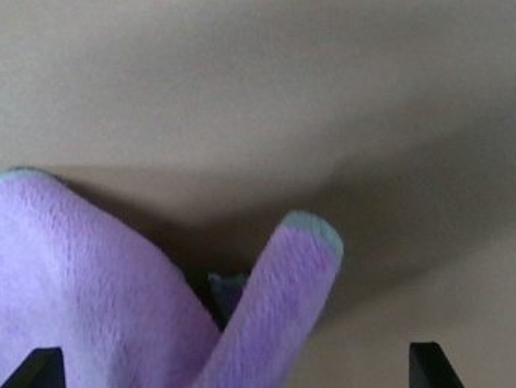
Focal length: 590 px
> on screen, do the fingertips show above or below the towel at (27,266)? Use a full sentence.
In the picture, the fingertips are below the towel at (27,266).
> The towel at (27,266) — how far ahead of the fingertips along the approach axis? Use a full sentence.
Projected onto the approach axis, the distance from the fingertips to the towel at (27,266) comes to 7.5 centimeters.
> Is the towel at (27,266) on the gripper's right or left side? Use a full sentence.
To bring the tool in line with the towel at (27,266), nudge it left.
